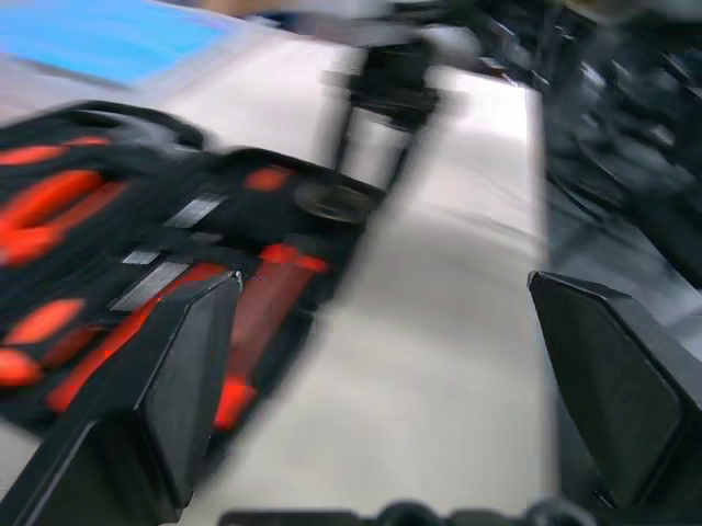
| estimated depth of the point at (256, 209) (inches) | 11.3 |
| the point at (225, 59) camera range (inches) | 21.5 |
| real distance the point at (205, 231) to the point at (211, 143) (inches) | 6.1 |
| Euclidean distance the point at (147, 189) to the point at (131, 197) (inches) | 0.5 |
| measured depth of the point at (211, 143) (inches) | 15.2 |
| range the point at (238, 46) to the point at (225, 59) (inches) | 2.4 |
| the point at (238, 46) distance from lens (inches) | 23.3 |
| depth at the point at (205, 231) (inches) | 10.5 |
